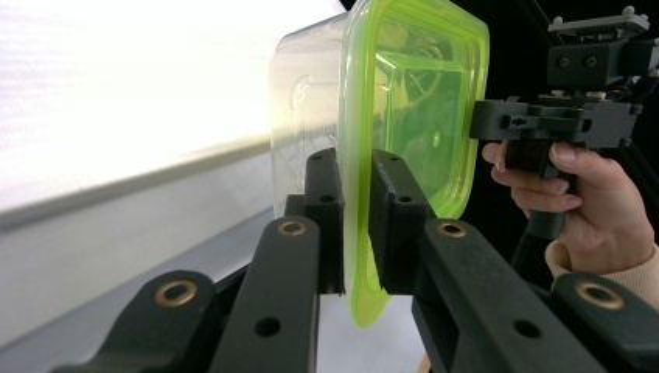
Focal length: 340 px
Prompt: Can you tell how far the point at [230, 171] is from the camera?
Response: It's about 39.2 centimeters away.

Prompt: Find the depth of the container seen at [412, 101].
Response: 19.1 centimeters from the camera.

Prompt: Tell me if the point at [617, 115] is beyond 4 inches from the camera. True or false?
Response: True

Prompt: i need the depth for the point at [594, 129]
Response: Somewhere near 22.7 centimeters.

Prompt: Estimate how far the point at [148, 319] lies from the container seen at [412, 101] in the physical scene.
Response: Roughly 17.2 centimeters.

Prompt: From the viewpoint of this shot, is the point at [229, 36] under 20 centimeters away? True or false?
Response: False

